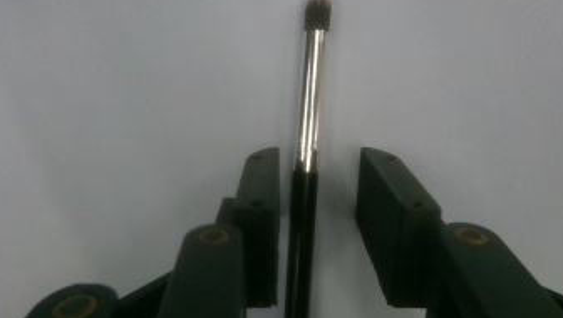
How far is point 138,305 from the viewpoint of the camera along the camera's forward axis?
61 millimetres

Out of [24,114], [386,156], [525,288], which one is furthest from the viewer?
[24,114]

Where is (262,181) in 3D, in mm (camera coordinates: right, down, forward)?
(-4, 5, 79)

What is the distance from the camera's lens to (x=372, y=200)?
84 mm

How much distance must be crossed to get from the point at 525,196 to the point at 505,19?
5.3 cm

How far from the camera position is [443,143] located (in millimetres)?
107

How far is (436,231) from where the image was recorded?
2.71 inches

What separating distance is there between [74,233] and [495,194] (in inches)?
5.04

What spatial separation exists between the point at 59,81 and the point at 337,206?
92mm

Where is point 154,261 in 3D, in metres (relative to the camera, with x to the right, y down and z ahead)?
(-0.039, 0.032, 0.112)

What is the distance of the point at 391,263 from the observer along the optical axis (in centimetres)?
7.3

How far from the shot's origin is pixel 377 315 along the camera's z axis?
4.34 inches

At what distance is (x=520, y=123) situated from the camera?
4.18 inches

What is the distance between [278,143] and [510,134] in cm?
6.9

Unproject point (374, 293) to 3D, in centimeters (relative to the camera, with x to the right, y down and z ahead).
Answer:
(2.8, 4.1, 11.0)

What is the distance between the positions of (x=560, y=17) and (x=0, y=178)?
0.574 feet

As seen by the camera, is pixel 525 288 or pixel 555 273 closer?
pixel 525 288

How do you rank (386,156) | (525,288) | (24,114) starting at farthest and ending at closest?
(24,114)
(386,156)
(525,288)

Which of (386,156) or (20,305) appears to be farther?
(20,305)

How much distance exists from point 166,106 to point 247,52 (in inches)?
1.14

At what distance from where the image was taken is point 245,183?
0.255 feet

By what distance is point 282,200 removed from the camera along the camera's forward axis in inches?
4.20

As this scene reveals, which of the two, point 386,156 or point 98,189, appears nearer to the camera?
point 386,156
